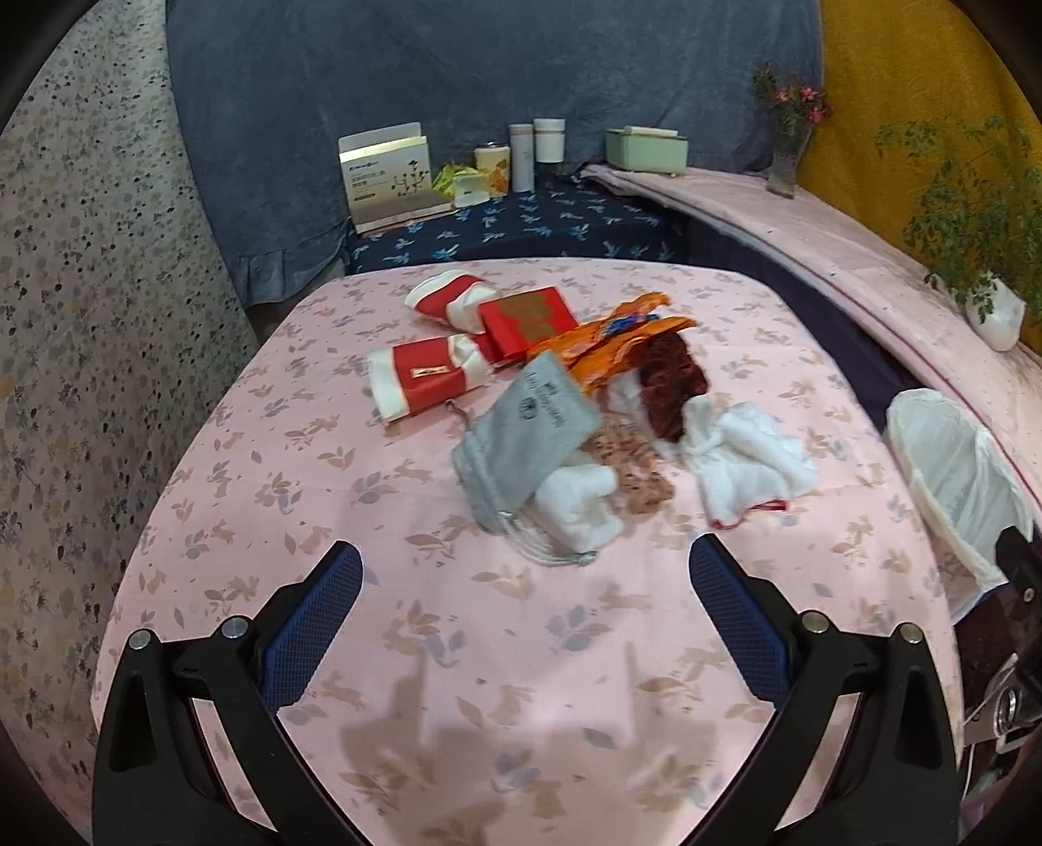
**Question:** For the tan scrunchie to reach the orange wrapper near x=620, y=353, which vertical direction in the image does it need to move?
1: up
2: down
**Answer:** 1

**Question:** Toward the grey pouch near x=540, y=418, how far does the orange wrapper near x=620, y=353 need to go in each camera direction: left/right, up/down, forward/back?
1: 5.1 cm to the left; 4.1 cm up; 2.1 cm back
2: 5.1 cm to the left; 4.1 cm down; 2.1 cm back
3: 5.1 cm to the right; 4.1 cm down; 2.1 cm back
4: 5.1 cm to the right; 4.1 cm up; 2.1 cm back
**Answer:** 2

